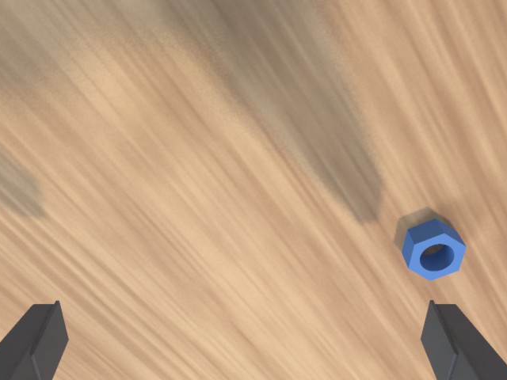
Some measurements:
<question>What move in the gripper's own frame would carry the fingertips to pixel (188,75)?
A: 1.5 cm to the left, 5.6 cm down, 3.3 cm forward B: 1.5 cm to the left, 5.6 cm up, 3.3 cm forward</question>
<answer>B</answer>
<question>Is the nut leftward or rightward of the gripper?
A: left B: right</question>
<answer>B</answer>
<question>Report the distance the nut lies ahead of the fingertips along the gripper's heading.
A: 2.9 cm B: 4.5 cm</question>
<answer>A</answer>
